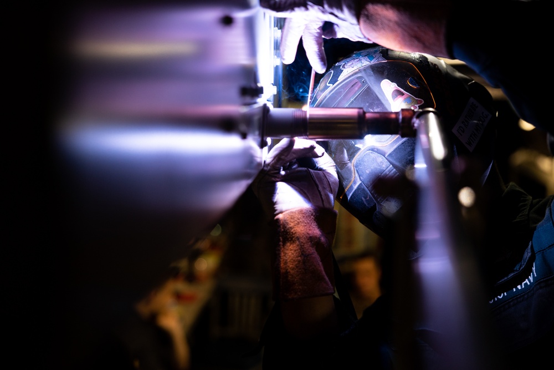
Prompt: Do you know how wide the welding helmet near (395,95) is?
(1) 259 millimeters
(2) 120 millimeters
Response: (1)

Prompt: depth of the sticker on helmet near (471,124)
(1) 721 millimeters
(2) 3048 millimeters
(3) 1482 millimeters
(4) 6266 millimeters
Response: (1)

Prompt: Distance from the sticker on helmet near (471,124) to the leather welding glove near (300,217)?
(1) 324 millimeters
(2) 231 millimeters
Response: (1)

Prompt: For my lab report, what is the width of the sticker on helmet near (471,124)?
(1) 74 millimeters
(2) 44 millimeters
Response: (2)

